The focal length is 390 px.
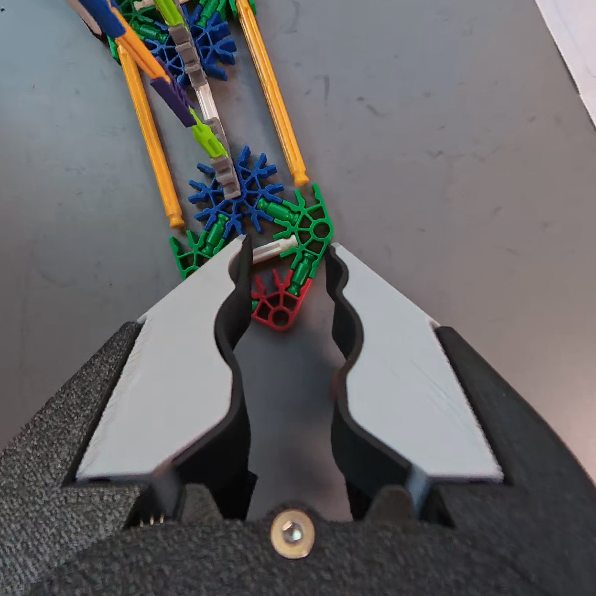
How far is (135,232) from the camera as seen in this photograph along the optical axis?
0.525 feet

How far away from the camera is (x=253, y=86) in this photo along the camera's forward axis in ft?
0.528

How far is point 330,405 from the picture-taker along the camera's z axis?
0.499ft

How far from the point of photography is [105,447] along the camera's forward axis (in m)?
0.067

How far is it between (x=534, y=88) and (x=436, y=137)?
4.4 cm

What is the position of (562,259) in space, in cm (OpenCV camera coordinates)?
(10.3, -1.5, 15.0)

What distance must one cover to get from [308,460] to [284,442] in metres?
0.011

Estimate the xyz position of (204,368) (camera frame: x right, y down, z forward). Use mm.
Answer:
(-20, 15, 83)

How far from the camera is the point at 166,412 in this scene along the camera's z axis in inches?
2.89

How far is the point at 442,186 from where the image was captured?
0.154 metres

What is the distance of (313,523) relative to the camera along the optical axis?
0.055 metres

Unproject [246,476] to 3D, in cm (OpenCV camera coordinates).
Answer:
(-2.0, 6.9, 15.1)

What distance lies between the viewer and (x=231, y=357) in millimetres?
88

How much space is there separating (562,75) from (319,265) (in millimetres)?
125

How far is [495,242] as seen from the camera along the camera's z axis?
0.152 m

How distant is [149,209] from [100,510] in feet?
0.418
